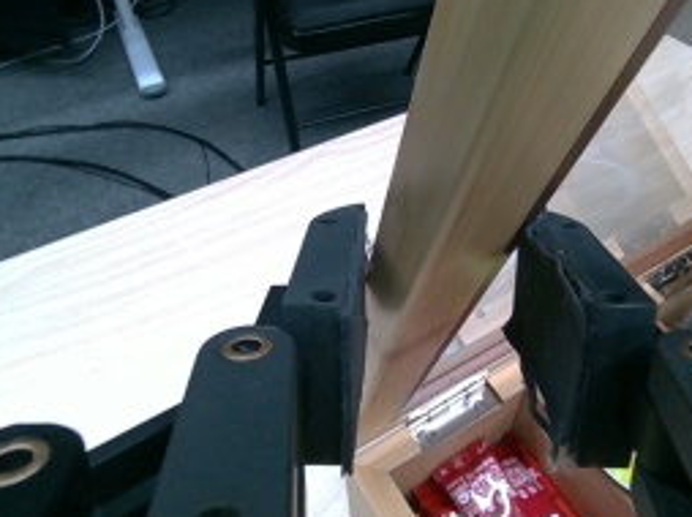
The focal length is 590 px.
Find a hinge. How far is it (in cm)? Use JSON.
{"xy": [469, 401], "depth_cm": 23.5}
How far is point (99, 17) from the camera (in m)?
1.800
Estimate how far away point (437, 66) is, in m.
0.073
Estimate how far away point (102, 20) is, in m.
1.738
